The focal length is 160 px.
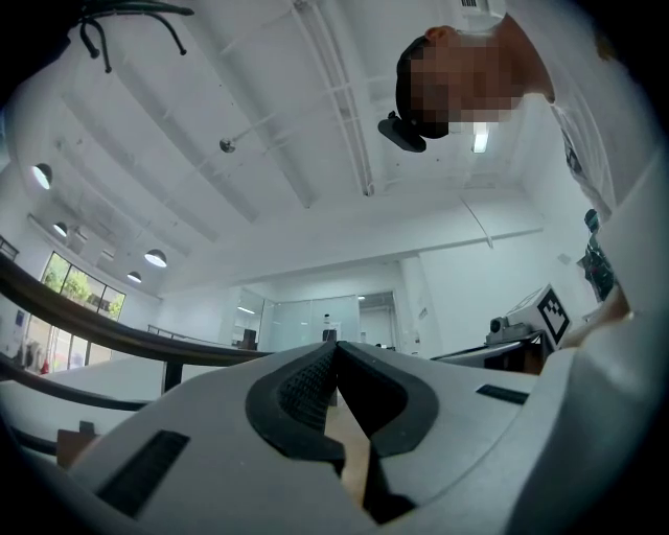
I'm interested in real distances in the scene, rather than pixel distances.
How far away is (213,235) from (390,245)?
4947mm

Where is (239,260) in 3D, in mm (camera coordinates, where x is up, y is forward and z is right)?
(160, 3511, -2354)

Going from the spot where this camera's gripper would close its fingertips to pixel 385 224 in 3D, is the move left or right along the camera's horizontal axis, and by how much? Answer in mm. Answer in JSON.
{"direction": "right", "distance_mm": 865}

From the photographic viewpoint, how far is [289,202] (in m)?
3.55

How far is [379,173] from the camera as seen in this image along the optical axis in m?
2.63

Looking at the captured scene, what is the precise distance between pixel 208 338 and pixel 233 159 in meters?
4.23

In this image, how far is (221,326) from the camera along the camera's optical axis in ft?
10.65

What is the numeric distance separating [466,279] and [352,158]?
2.65m

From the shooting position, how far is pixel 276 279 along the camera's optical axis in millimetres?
3180

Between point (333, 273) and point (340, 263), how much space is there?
7.773 ft

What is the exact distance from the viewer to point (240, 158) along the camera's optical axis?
2.50 m

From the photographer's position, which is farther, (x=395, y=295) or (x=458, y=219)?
(x=395, y=295)

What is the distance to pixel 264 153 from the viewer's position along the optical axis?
89.93 inches

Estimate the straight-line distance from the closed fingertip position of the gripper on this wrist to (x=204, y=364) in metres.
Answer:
0.81

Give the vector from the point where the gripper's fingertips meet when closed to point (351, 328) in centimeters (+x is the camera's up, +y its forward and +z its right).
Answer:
(-169.6, 420.1, 42.7)

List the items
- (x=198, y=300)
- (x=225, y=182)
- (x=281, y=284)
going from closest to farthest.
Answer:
(x=225, y=182), (x=198, y=300), (x=281, y=284)

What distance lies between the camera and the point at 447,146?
6.932ft

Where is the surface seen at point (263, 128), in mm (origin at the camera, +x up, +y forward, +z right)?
(2404, 2055, -1247)

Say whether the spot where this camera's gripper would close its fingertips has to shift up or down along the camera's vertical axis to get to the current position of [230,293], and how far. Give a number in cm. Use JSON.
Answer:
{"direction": "down", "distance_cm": 62.2}

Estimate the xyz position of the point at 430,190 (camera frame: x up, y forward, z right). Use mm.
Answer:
(1554, 2747, 1896)

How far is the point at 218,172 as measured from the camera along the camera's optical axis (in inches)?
105.04

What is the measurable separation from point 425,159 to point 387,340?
5006 millimetres

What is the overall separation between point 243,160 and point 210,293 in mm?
3545

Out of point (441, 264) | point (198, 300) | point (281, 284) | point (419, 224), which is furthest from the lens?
point (281, 284)

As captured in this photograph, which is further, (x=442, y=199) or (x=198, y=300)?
(x=198, y=300)

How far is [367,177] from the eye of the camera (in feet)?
8.86

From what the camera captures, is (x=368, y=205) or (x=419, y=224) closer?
(x=419, y=224)
